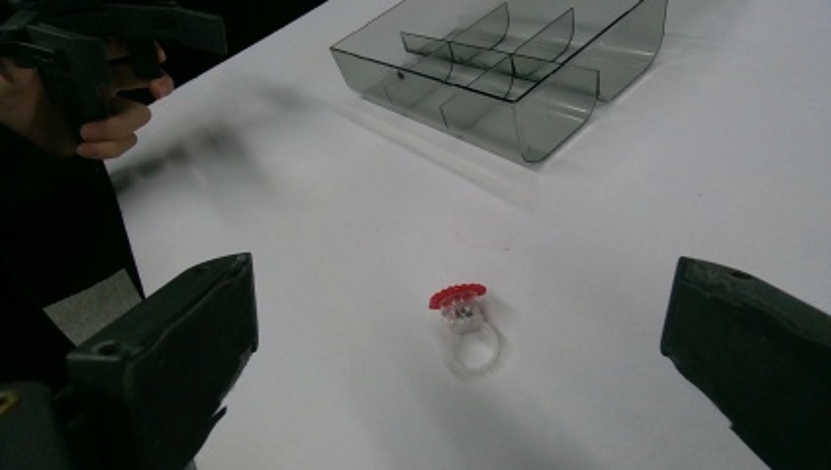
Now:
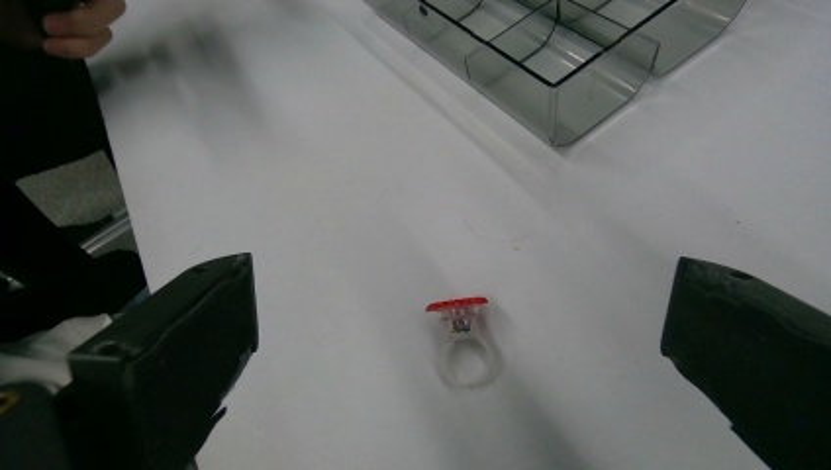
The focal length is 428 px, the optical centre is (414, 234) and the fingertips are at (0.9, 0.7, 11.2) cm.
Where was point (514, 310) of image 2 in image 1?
[512, 297]
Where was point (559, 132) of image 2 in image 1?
[530, 153]
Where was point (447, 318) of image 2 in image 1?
[450, 309]
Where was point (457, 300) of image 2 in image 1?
[457, 286]
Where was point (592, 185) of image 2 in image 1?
[567, 189]
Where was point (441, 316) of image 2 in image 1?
[444, 310]
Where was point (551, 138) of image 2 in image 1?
[524, 155]
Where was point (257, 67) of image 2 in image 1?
[263, 148]
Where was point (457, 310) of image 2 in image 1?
[458, 299]
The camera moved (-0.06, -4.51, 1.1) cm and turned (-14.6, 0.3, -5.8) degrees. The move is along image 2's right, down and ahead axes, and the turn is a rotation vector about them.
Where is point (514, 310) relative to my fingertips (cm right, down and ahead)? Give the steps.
Match in image 1: (512, 297)
Lens distortion: small
Corrected for the turn = (512, 297) rotated by (14.6, -0.3, 5.8) degrees = (508, 197)
Parallax in y = 197 − 310 = -113 px
Pixels from centre = 197 − 234 = -37 px
Depth = (focal length × move down − pixels from centre × move ahead) / parallax = (428 × (-4.51) − (-37) × 1.1) / (-113) = (-1930.28 − (-40.7)) / (-113) = -1889.58 / (-113) = 16.7 cm
Right of the camera = (x − centre x) × depth / focal length = (514 − 414) × 16.7 / 428 = 3.9 cm
Down from the camera = (y − centre y) × depth / focal length = (310 − 234) × 16.7 / 428 = 3.0 cm
Offset = (right, down, depth) − fingertips = (3.9, 3.0, 16.7) − (0.9, 0.7, 11.2) = (3.0, 2.3, 5.5) cm
Between the fingers? no
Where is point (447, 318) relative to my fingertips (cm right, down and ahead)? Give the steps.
Match in image 1: (450, 309)
Lens distortion: small
Corrected for the turn = (450, 309) rotated by (14.6, -0.3, 5.8) degrees = (445, 202)
Parallax in y = 202 − 318 = -116 px
Pixels from centre = 202 − 234 = -32 px
Depth = (focal length × move down − pixels from centre × move ahead) / parallax = (428 × (-4.51) − (-32) × 1.1) / (-116) = (-1930.28 − (-35.2)) / (-116) = -1895.08 / (-116) = 16.3 cm
Right of the camera = (x − centre x) × depth / focal length = (447 − 414) × 16.3 / 428 = 1.3 cm
Down from the camera = (y − centre y) × depth / focal length = (318 − 234) × 16.3 / 428 = 3.2 cm
Offset = (right, down, depth) − fingertips = (1.3, 3.2, 16.3) − (0.9, 0.7, 11.2) = (0.4, 2.5, 5.1) cm
Between the fingers? no
